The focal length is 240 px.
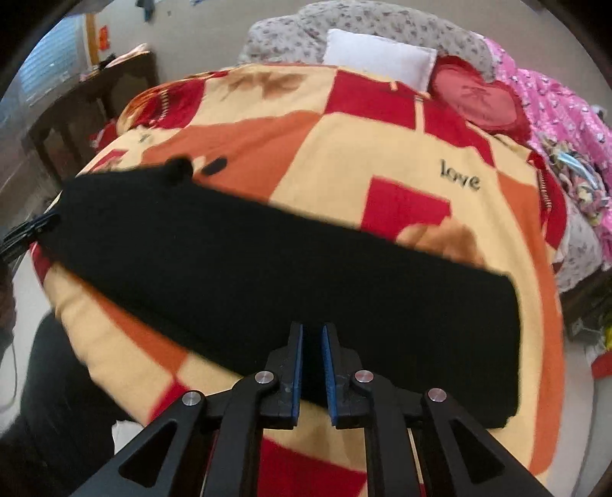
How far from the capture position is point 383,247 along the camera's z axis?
0.511 feet

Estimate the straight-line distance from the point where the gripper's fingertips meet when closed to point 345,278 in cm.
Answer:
4.1

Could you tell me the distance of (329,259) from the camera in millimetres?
152

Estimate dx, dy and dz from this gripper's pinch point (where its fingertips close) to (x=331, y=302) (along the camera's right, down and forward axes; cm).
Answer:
(1.3, -1.8, 0.9)

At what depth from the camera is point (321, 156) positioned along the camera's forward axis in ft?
0.747

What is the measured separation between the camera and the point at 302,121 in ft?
0.840

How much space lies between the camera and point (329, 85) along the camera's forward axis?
10.76 inches

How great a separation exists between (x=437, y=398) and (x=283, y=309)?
0.097 meters

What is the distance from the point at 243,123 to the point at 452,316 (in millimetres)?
341

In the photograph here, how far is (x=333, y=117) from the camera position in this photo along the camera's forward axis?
0.253 m

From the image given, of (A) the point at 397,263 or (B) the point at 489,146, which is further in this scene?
(B) the point at 489,146

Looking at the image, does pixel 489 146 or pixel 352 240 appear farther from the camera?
pixel 489 146

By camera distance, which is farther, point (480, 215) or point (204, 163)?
point (204, 163)

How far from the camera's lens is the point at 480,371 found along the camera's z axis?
0.372 ft

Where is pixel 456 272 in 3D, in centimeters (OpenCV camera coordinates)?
(10.7, 0.1, 14.6)

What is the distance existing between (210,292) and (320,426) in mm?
105

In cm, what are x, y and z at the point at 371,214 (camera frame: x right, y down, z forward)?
(5.5, -4.9, 19.5)

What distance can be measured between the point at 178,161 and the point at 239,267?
14.4 centimetres

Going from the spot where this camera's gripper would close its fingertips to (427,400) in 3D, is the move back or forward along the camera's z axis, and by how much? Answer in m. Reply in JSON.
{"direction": "back", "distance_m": 0.067}

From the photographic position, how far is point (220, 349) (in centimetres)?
12.8

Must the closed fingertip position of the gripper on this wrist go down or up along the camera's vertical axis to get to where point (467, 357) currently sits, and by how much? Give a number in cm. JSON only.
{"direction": "down", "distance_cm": 1.9}

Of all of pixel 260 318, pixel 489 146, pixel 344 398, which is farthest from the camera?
pixel 489 146

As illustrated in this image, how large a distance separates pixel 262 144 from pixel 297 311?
0.686ft

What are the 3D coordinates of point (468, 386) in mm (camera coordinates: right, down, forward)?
(101, 73, 110)

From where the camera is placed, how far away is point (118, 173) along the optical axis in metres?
0.205

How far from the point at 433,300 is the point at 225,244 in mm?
144

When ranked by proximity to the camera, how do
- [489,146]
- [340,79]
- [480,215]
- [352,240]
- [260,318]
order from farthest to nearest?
[340,79]
[489,146]
[480,215]
[352,240]
[260,318]
